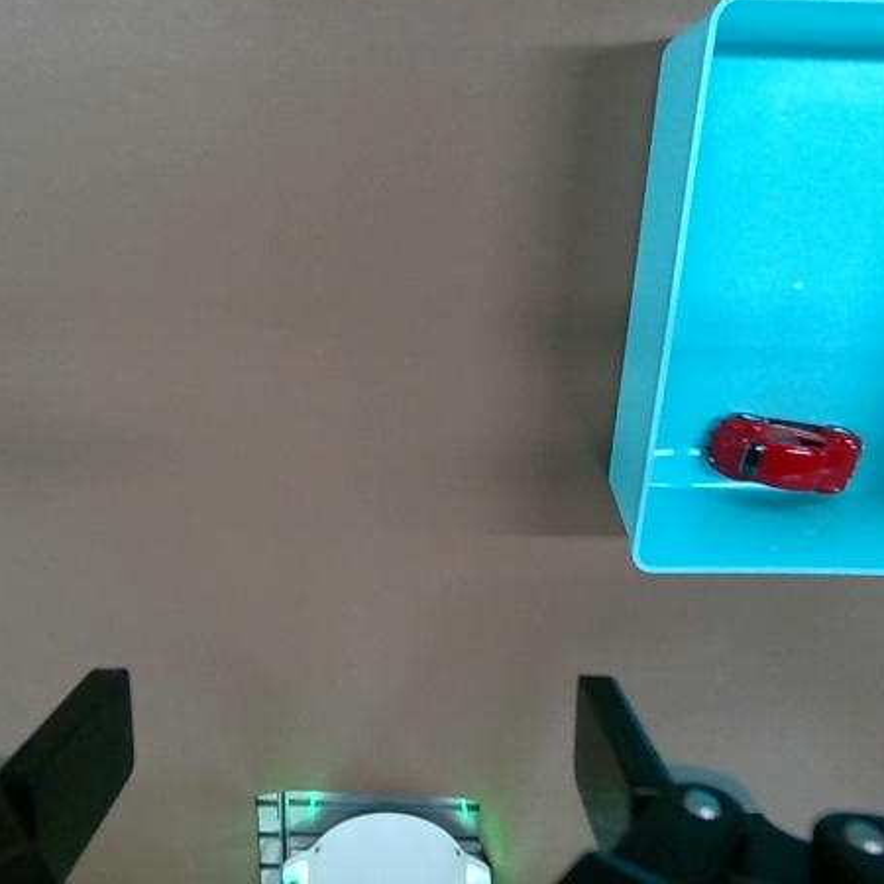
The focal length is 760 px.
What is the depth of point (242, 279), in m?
0.50
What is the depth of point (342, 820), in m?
0.65
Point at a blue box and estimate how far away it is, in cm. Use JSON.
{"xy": [655, 317], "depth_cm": 44.0}
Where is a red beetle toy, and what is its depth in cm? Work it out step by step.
Location: (782, 452)
Edges: (708, 444), (856, 465)
Size in the image = sqrt((856 - 708)**2 + (465 - 444)**2) = 149 px
Real size ~ 9.7 cm
Distance = focal length * real size / size in the image = 760 * 9.7 / 149 = 49.5 cm
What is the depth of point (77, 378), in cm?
52.3
